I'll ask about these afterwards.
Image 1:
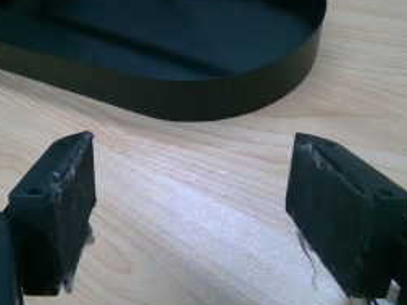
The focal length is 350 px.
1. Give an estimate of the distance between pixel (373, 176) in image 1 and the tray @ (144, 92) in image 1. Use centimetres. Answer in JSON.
{"result_cm": 13.3}
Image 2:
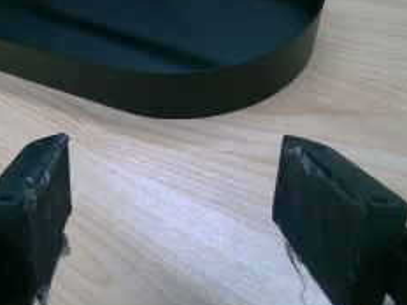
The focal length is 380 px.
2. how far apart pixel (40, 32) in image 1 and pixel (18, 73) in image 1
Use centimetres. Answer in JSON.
{"result_cm": 5.4}
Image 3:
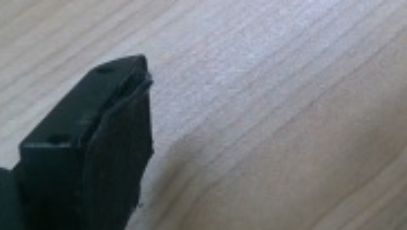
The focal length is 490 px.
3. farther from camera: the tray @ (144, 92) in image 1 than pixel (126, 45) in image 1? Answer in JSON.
{"result": false}
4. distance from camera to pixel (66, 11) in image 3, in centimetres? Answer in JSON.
{"result_cm": 13.3}
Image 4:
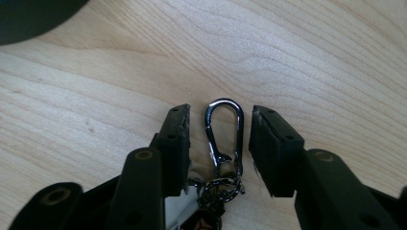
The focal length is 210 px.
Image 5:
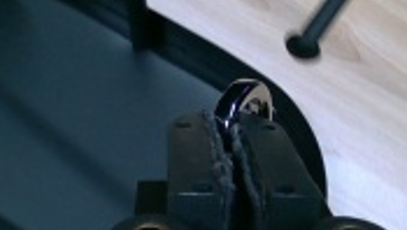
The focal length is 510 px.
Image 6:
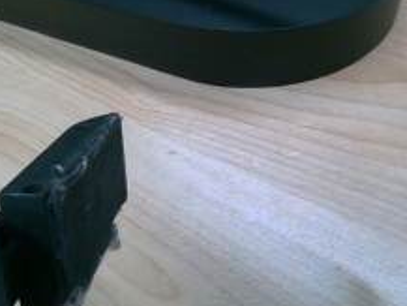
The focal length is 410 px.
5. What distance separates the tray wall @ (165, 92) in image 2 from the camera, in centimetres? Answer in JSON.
{"result_cm": 18.2}
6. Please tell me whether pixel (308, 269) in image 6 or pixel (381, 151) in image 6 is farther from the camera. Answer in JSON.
{"result": "pixel (381, 151) in image 6"}
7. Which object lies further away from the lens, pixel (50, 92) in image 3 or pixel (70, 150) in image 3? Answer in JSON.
{"result": "pixel (50, 92) in image 3"}
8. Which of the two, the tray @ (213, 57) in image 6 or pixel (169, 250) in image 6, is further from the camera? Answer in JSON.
{"result": "tray @ (213, 57) in image 6"}
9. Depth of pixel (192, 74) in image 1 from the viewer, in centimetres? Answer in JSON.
{"result_cm": 22.2}
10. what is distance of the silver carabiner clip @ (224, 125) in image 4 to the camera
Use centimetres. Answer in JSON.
{"result_cm": 11.5}
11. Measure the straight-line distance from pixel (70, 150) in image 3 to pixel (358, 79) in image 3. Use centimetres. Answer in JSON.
{"result_cm": 7.6}
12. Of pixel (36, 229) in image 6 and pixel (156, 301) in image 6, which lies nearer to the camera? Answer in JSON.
{"result": "pixel (36, 229) in image 6"}
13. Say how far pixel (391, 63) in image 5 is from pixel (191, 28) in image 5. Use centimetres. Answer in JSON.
{"result_cm": 12.9}
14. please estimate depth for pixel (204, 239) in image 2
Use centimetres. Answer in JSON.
{"result_cm": 15.3}
